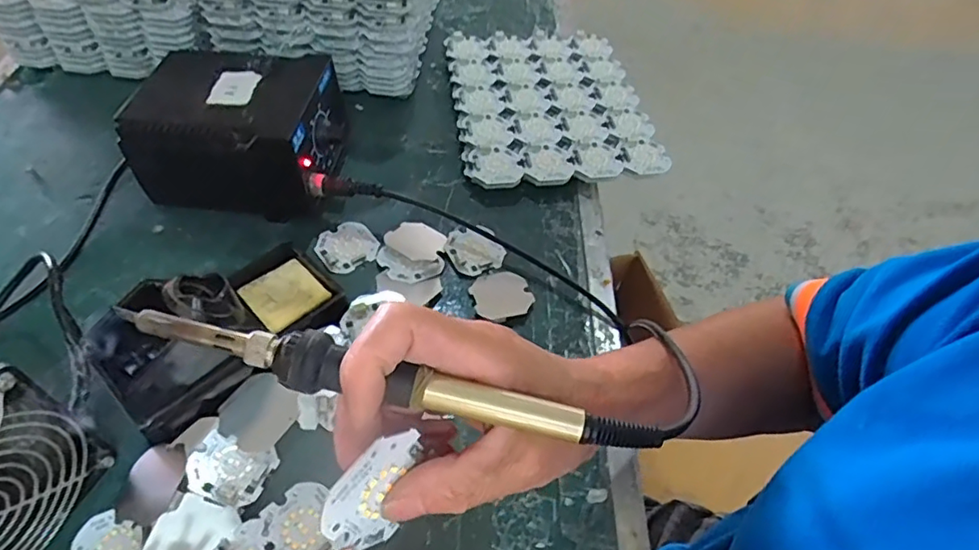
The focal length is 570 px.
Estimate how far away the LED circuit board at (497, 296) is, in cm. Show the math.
Opposite edges: (476, 312), (532, 292)
Physical span ≈ 4.7 cm
Span in the image = √((532 - 476)² + (312 - 292)²) = 59 px
Distance from the camera = focal length × physical span / span in the image = 570 × 4.7 / 59 = 45.4 cm
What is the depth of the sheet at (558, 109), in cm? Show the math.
Opposite edges: (461, 160), (671, 160)
Physical span ≈ 21.7 cm
Span in the image = 671 - 461 = 210 px
Distance from the camera = focal length × physical span / span in the image = 570 × 21.7 / 210 = 58.9 cm
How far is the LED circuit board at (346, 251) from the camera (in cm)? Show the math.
Opposite edges: (320, 260), (372, 233)
Physical span ≈ 4.9 cm
Span in the image = √((372 - 320)² + (260 - 233)²) = 59 px
Distance from the camera = focal length × physical span / span in the image = 570 × 4.9 / 59 = 47.3 cm
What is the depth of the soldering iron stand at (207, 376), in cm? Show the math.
Opposite edges: (112, 395), (302, 252)
Physical span ≈ 15.7 cm
Span in the image = √((302 - 112)² + (395 - 252)²) = 238 px
Distance from the camera = focal length × physical span / span in the image = 570 × 15.7 / 238 = 37.6 cm
